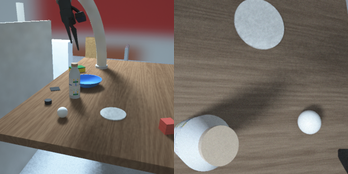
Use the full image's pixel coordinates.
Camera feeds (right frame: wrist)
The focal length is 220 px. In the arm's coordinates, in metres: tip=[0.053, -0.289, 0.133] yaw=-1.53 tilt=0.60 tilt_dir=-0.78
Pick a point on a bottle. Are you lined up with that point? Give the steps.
Bottle: at (210, 142)
Going straight down, the gripper lands at: (212, 143)
Error right in the picture ≈ -0.001 m
Error up in the picture ≈ 0.001 m
Picture right, in the arm's axes = (cos(yaw), sin(yaw)) = (cos(-1.53), sin(-1.53)) = (0.041, -0.999)
Picture up, in the arm's axes = (-sin(yaw), cos(yaw)) = (0.999, 0.041)
Move = error right · picture right + error up · picture up = -0.001 · (0.041, -0.999) + 0.001 · (0.999, 0.041) = (0.001, 0.001) m
Target = tip + move = (0.053, -0.289) + (0.001, 0.001) = (0.054, -0.288) m
Length of the move = √(0.001² + 0.001²) = 0.001 m
Lined up (within 0.02 m)? 0.001 < 0.02, so yes
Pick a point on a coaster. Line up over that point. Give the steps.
Coaster: at (258, 24)
Going straight down, the gripper lands at: (212, 143)
Error right in the picture ≈ 0.113 m
Error up in the picture ≈ 0.197 m
Picture right, in the arm's axes = (cos(yaw), sin(yaw)) = (cos(-1.53), sin(-1.53)) = (0.041, -0.999)
Picture up, in the arm's axes = (-sin(yaw), cos(yaw)) = (0.999, 0.041)
Move = error right · picture right + error up · picture up = 0.113 · (0.041, -0.999) + 0.197 · (0.999, 0.041) = (0.201, -0.105) m
Target = tip + move = (0.053, -0.289) + (0.201, -0.105) = (0.254, -0.394) m
Length of the move = √(0.201² + (-0.105)²) = 0.227 m
Already lined up (within 0.02 m)? 0.227 ≥ 0.02, so no
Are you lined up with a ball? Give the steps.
Ball: at (309, 122)
Going straight down, the gripper lands at: (212, 143)
Error right in the picture ≈ 0.189 m
Error up in the picture ≈ 0.021 m
Picture right, in the arm's axes = (cos(yaw), sin(yaw)) = (cos(-1.53), sin(-1.53)) = (0.041, -0.999)
Picture up, in the arm's axes = (-sin(yaw), cos(yaw)) = (0.999, 0.041)
Move = error right · picture right + error up · picture up = 0.189 · (0.041, -0.999) + 0.021 · (0.999, 0.041) = (0.029, -0.188) m
Target = tip + move = (0.053, -0.289) + (0.029, -0.188) = (0.082, -0.477) m
Length of the move = √(0.029² + (-0.188)²) = 0.190 m
Lined up (within 0.02 m)? 0.190 ≥ 0.02, so no
